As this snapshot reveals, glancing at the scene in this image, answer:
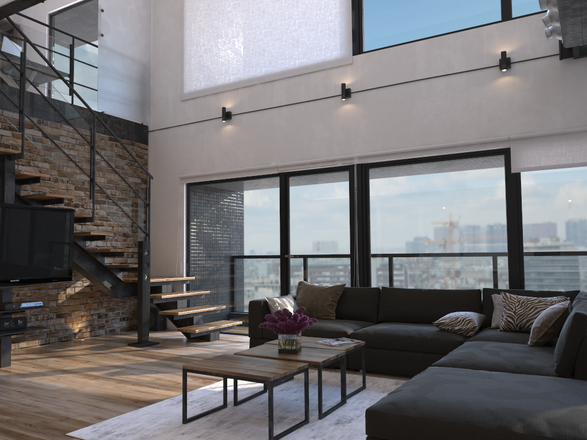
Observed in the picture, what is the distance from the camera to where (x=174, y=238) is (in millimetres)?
7126

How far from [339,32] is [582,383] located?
4.69 meters

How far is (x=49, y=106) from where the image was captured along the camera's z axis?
5.06 m

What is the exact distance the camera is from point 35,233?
4.89m

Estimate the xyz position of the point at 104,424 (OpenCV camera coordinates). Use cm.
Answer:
(-114, 118, 306)

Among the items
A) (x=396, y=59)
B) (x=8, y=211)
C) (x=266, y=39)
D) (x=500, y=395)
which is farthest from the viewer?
(x=266, y=39)

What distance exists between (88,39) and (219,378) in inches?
262

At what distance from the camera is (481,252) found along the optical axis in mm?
5121

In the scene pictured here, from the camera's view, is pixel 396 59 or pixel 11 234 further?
pixel 396 59

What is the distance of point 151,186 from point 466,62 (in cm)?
456

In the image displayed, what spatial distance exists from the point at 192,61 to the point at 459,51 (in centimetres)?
365

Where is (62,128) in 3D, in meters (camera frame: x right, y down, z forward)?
(-2.35, -1.02, 5.17)

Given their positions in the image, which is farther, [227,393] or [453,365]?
[227,393]

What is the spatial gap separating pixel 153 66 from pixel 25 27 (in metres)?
1.85

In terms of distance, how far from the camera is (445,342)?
13.1ft

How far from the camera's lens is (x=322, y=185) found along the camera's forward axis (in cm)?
607

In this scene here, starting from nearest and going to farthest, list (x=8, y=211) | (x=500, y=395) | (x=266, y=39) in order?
(x=500, y=395), (x=8, y=211), (x=266, y=39)

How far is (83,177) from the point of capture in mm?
5373

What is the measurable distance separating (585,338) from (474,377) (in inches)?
25.3

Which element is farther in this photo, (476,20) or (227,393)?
(476,20)

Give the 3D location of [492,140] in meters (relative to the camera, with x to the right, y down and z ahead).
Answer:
(1.96, -0.86, 4.99)

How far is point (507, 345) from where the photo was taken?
3473mm

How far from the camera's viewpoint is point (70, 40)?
339 inches
